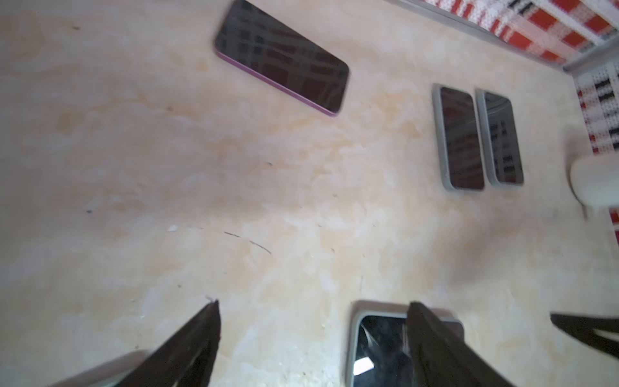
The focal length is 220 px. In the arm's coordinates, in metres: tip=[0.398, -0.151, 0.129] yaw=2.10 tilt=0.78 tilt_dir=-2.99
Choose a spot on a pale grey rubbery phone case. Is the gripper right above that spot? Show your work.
Pale grey rubbery phone case: pixel (441, 140)
Going straight down, the gripper lands at: (268, 281)
Gap right in the picture ≈ 0.230 m
Gap up in the picture ≈ 0.163 m
Picture right, in the arm's axes = (cos(yaw), sin(yaw)) = (cos(2.10), sin(2.10)) = (-0.505, 0.863)
Picture up, in the arm's axes = (-sin(yaw), cos(yaw)) = (-0.863, -0.505)
Move = gap right × picture right + gap up × picture up = 0.230 × (-0.505, 0.863) + 0.163 × (-0.863, -0.505) = (-0.257, 0.116) m
Goal = tip + move = (0.398, -0.151) + (-0.257, 0.116) = (0.141, -0.035) m
Length of the move = √((-0.257)² + 0.116²) = 0.282 m
Lined up (within 0.02 m)? 0.282 ≥ 0.02, so no
